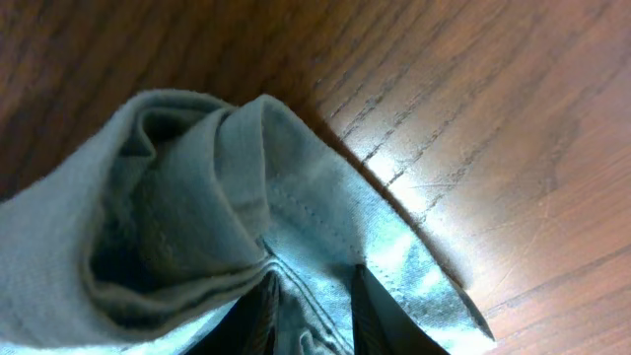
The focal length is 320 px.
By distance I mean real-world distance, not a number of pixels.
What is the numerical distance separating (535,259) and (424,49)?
0.290 ft

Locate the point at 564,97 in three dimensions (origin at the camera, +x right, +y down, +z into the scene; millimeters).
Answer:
(65, -20, 81)

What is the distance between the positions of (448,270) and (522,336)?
62mm

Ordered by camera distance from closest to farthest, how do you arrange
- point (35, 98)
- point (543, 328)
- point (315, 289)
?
point (35, 98), point (315, 289), point (543, 328)

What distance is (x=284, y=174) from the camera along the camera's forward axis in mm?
81

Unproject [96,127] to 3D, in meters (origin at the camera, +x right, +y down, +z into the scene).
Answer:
(-0.050, -0.011, 0.073)

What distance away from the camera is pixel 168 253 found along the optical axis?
0.080m

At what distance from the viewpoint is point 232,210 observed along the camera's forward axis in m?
0.076

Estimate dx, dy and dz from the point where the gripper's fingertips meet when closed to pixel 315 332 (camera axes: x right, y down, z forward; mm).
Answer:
(1, 19, 14)

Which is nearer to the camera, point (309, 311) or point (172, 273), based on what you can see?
point (172, 273)

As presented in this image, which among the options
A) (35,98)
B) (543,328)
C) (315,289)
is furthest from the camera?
(543,328)

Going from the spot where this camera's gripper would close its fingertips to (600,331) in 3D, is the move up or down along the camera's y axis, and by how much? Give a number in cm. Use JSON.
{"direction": "down", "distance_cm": 3.4}

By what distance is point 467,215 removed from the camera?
3.85 inches

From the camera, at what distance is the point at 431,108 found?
3.11 inches

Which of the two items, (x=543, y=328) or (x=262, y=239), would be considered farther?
(x=543, y=328)

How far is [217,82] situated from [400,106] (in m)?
0.043

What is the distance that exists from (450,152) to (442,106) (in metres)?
0.014

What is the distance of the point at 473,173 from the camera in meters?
0.090

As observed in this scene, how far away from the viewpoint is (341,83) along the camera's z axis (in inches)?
2.89

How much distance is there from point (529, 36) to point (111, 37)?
91 mm

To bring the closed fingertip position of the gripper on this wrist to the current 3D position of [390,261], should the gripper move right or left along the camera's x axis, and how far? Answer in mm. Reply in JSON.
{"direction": "right", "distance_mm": 24}

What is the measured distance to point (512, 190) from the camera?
0.095 m

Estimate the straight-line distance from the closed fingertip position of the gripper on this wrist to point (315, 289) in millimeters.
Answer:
5

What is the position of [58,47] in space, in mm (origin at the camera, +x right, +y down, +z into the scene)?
(-51, -26, 64)

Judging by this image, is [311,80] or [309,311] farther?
[309,311]

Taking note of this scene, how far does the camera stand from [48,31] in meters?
0.062
